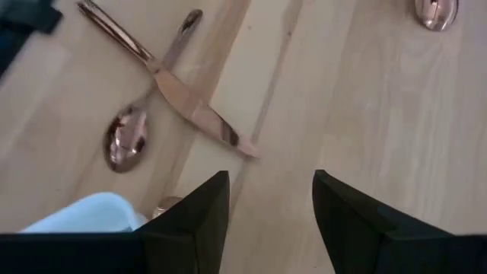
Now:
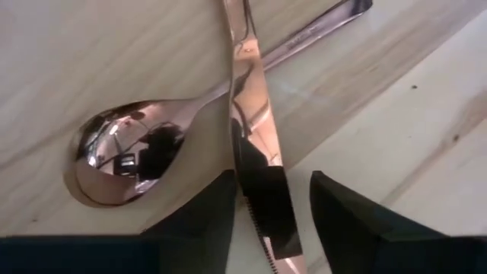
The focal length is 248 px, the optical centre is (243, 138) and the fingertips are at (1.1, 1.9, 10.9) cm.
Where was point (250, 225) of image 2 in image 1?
[206, 139]
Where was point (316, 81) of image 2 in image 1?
[198, 58]
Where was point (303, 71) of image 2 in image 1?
[190, 58]
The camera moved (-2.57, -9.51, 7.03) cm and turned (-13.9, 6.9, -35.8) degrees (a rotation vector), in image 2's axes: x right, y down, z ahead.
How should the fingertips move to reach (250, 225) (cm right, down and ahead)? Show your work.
Match in image 1: (206, 139)
Lens distortion: small
Corrected for the turn = (206, 139) rotated by (13.9, -6.9, 35.8) degrees = (200, 48)
Parallax in y = 48 - 225 = -177 px
Pixels from centre = 48 - 138 = -90 px
Depth = (focal length * move down - pixels from centre * move ahead) / parallax = (248 * (-9.51) - (-90) * 7.03) / (-177) = (-2358.48 - (-632.7)) / (-177) = -1725.78 / (-177) = 9.8 cm
Right of the camera = (x - centre x) * depth / focal length = (250 - 243) * 9.8 / 248 = 0.3 cm
Down from the camera = (y - centre y) * depth / focal length = (225 - 138) * 9.8 / 248 = 3.4 cm
Offset = (right, down, depth) - fingertips = (0.3, 3.4, 9.8) - (1.1, 1.9, 10.9) = (-0.8, 1.5, -1.1) cm
Between the fingers? maybe
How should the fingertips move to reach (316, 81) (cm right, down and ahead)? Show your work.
Match in image 1: (198, 58)
Lens distortion: small
Corrected for the turn = (198, 58) rotated by (13.9, -6.9, 35.8) degrees = (245, -37)
Parallax in y = -37 - 81 = -118 px
Pixels from centre = -37 - 138 = -175 px
Depth = (focal length * move down - pixels from centre * move ahead) / parallax = (248 * (-9.51) - (-175) * 7.03) / (-118) = (-2358.48 - (-1230.25)) / (-118) = -1128.23 / (-118) = 9.6 cm
Right of the camera = (x - centre x) * depth / focal length = (316 - 243) * 9.6 / 248 = 2.8 cm
Down from the camera = (y - centre y) * depth / focal length = (81 - 138) * 9.6 / 248 = -2.2 cm
Offset = (right, down, depth) - fingertips = (2.8, -2.2, 9.6) - (1.1, 1.9, 10.9) = (1.7, -4.1, -1.3) cm
Between the fingers? no
